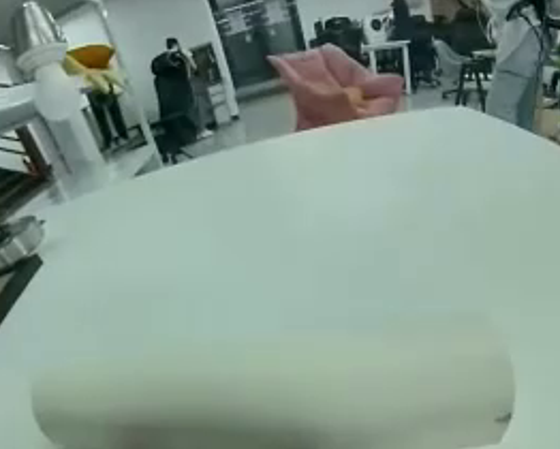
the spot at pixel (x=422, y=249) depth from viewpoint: 19.8 centimetres
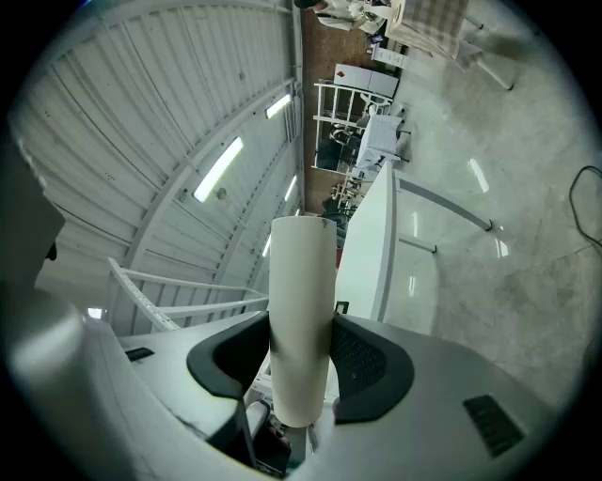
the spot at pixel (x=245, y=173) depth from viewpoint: 278.6 centimetres
